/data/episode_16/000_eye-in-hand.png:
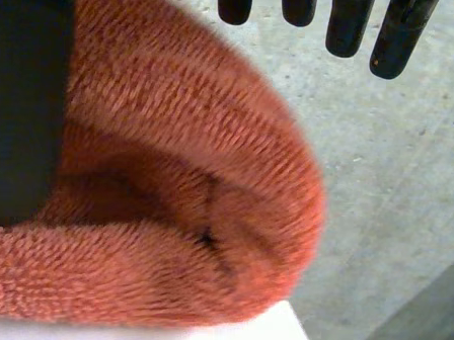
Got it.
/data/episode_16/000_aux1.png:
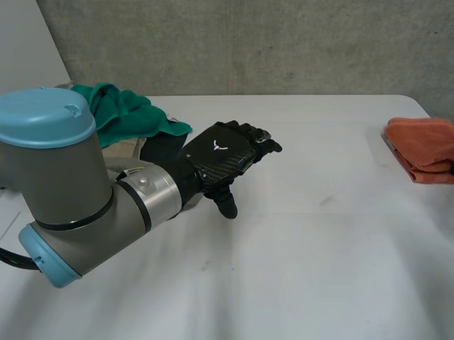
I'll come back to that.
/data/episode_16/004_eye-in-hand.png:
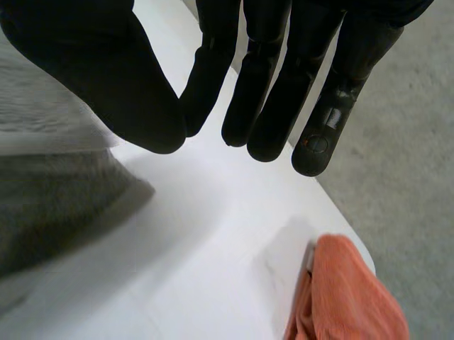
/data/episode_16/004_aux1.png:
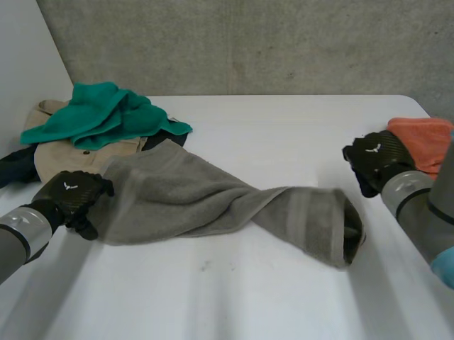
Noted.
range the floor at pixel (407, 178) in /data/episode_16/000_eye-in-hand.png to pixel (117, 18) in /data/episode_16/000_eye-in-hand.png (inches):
31
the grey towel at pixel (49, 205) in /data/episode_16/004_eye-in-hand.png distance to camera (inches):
7
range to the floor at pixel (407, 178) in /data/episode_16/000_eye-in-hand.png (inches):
31
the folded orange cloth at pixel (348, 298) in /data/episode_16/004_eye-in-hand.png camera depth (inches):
12
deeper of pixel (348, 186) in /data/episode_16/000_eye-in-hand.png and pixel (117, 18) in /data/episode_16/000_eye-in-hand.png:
pixel (348, 186) in /data/episode_16/000_eye-in-hand.png
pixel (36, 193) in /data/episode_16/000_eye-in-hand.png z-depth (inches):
3
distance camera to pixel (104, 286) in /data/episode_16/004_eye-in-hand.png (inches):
7
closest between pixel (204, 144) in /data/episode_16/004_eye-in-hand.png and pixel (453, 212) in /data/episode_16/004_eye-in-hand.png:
pixel (204, 144) in /data/episode_16/004_eye-in-hand.png
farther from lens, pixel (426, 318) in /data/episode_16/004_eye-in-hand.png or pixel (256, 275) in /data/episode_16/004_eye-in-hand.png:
pixel (426, 318) in /data/episode_16/004_eye-in-hand.png
